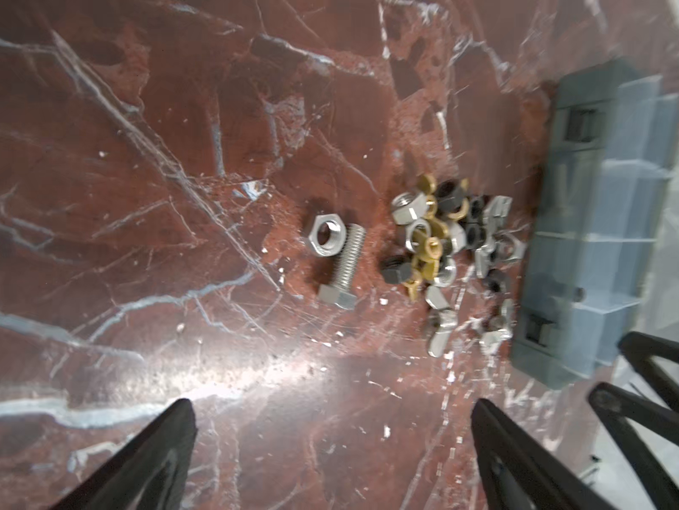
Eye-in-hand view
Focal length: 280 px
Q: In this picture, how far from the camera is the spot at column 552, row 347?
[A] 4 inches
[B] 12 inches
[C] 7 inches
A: [B] 12 inches
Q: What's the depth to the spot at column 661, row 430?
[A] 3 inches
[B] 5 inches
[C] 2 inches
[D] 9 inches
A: [B] 5 inches
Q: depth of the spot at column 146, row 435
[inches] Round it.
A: 3 inches.
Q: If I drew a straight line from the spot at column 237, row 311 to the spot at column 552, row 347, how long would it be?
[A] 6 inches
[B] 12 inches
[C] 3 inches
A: [B] 12 inches
